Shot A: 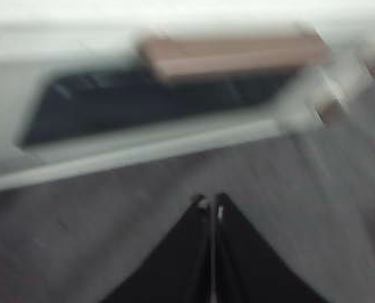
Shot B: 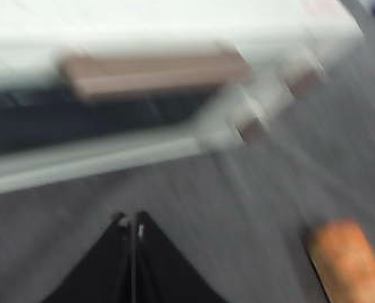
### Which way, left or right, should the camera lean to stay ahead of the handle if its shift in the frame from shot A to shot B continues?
left

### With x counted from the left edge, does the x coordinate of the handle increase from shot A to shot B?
no

